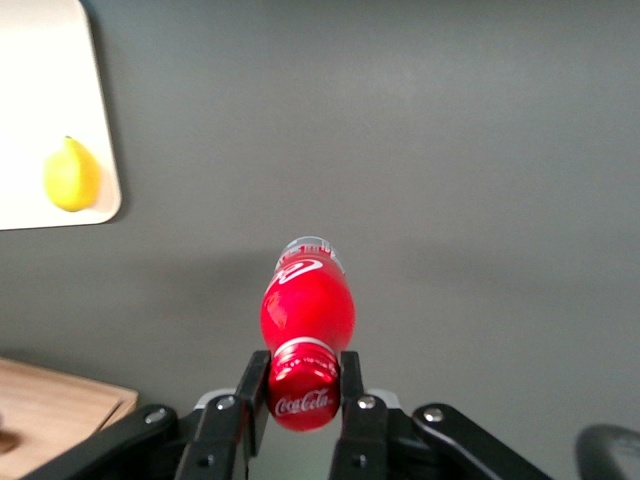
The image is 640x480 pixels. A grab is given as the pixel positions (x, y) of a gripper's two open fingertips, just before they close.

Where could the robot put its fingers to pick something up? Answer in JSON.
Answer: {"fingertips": [[41, 163], [113, 183]]}

